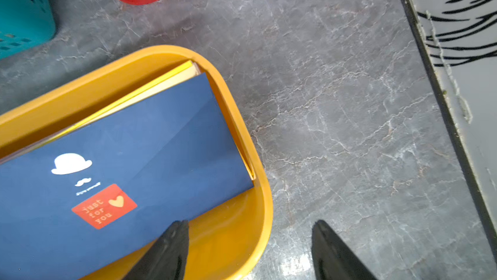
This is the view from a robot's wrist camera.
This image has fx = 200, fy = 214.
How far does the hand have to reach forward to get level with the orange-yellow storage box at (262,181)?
4.1 cm
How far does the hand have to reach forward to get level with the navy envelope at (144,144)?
5.8 cm
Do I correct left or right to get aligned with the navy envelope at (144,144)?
Left
